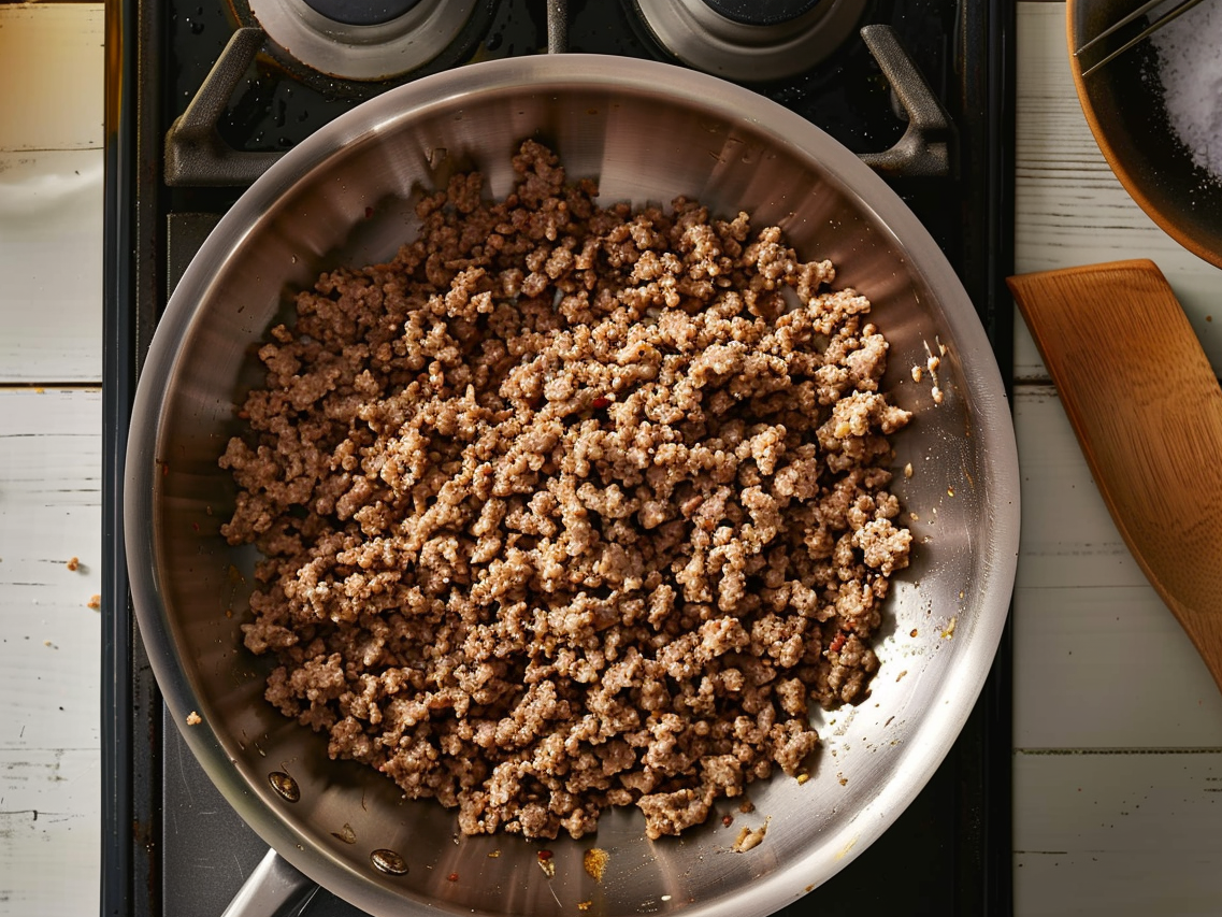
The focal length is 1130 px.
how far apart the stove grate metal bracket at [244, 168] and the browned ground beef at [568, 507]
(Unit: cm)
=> Just about 16.0 cm.
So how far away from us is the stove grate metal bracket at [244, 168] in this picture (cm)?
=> The stove grate metal bracket at [244, 168] sits about 38.3 cm away.
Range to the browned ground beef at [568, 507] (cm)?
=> I'd estimate 37.2 cm.
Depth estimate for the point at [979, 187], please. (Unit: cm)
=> The depth is 39.3 cm.
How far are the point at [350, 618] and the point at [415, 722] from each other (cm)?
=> Approximately 4.1 cm.
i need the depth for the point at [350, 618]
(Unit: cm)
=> Around 37.5 cm.
